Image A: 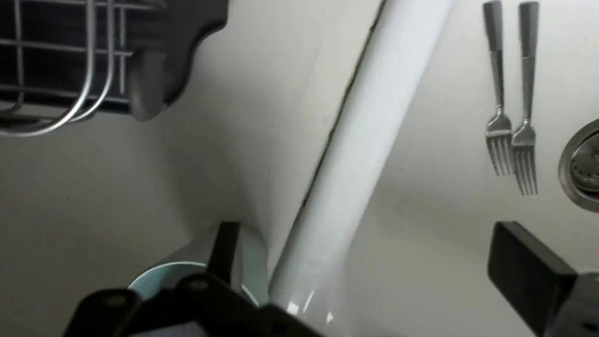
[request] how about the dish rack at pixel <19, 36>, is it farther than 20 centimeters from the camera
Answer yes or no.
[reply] Yes
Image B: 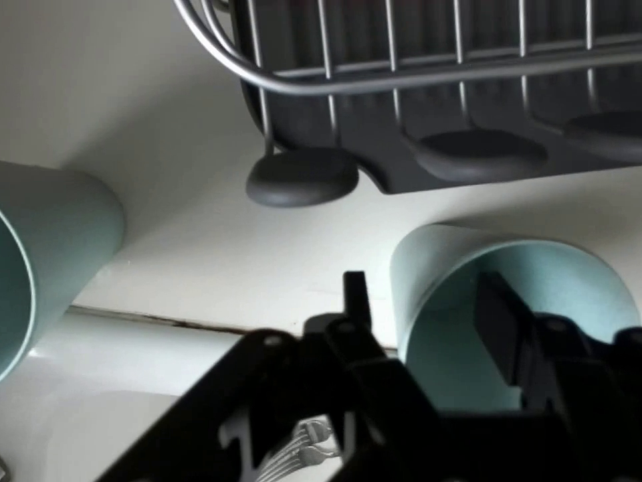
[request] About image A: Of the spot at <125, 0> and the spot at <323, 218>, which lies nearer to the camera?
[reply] The spot at <125, 0>
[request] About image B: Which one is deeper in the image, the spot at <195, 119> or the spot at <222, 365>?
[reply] The spot at <195, 119>
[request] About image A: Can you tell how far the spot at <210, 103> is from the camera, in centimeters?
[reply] Approximately 35.7 centimeters
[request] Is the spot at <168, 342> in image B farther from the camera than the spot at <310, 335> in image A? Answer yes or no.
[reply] Yes
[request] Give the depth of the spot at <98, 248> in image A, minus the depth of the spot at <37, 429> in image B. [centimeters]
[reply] 7.5 centimeters
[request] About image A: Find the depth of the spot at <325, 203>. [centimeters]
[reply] Approximately 36.5 centimeters
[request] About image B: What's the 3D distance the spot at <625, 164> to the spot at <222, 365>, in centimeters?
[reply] Approximately 26.7 centimeters
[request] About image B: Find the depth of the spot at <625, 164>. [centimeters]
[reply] Approximately 27.6 centimeters
